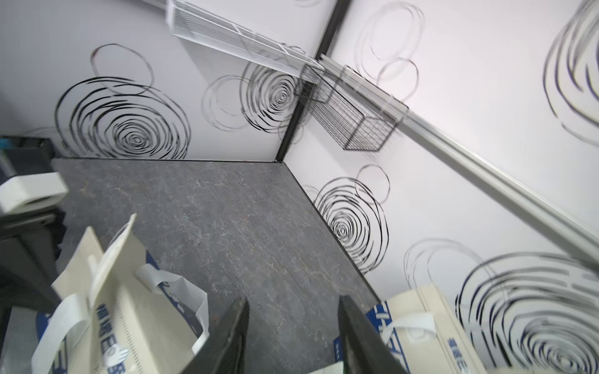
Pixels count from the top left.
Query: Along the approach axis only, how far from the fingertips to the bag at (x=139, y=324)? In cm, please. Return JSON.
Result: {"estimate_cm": 3.7}
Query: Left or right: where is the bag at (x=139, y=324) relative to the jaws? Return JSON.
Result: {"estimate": "left"}
